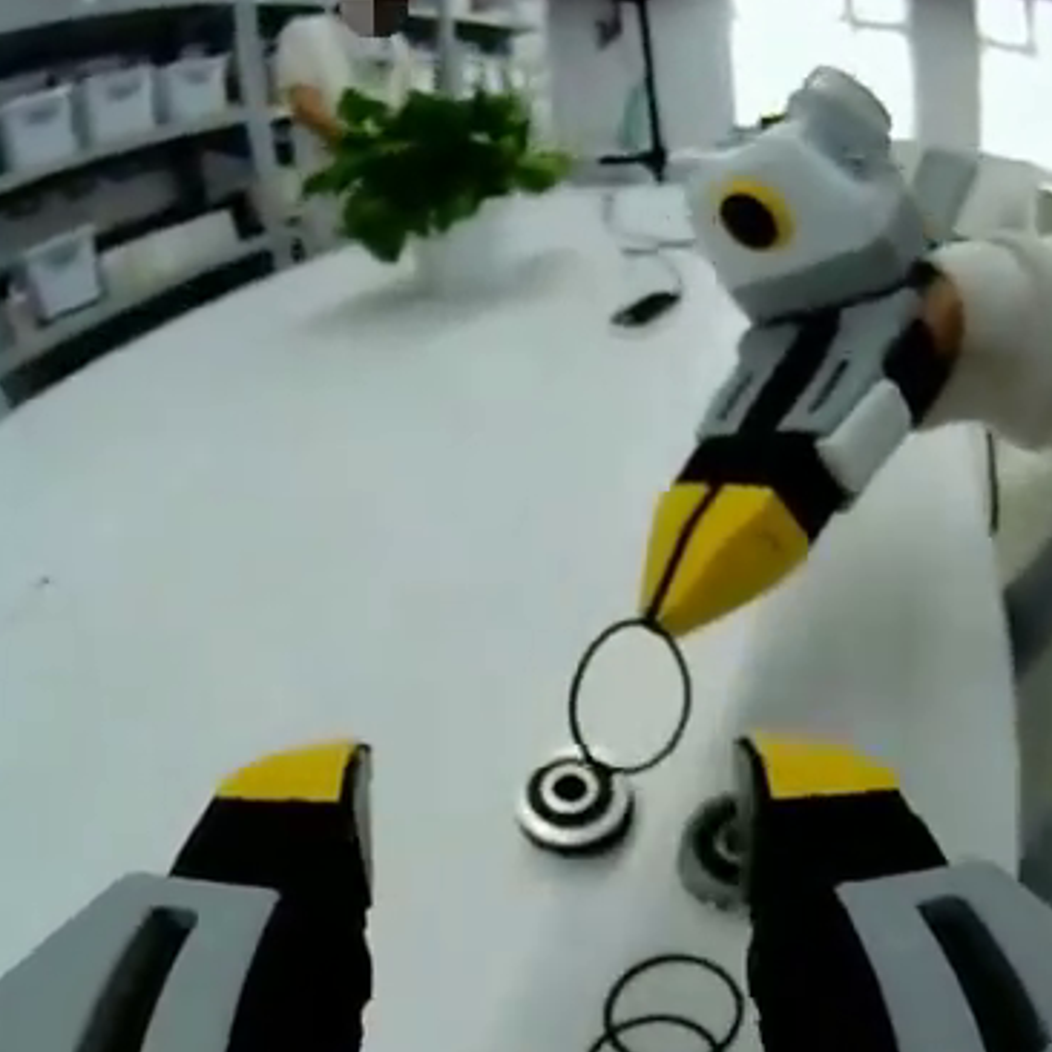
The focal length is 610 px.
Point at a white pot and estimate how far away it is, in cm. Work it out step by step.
Location: (469, 257)
Endpoints: (424, 281), (513, 233)
Apparent span = sqrt((513 - 424)^2 + (281 - 233)^2) = 101 px
True span: about 13.9 cm
Distance = focal length * true span / apparent span = 610 * 13.9 / 101 = 84.0 cm
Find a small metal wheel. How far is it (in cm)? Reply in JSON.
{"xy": [573, 803], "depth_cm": 19.1}
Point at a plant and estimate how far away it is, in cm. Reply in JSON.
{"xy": [412, 171], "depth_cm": 68.3}
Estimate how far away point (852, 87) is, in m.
0.160
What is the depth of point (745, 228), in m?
0.194
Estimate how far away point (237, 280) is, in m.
2.568
